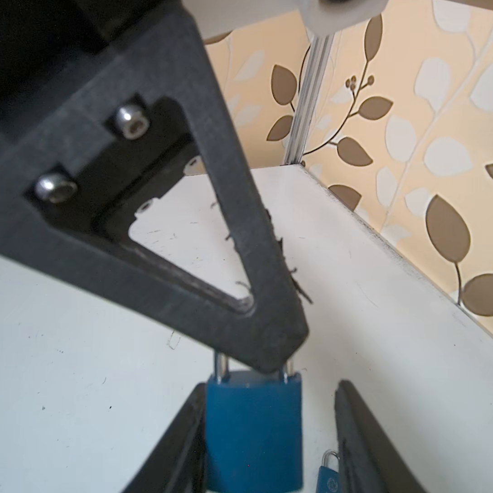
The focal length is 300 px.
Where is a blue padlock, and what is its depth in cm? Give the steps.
Location: (253, 435)
Opposite edges: (205, 426), (302, 426)
Span in pixels = 302 - 205 = 97 px
Physical span ≈ 2.4 cm
Depth = focal length × physical span / span in pixels = 300 × 2.4 / 97 = 7.4 cm
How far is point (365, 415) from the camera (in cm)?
7.4
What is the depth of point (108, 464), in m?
0.263
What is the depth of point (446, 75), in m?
0.512
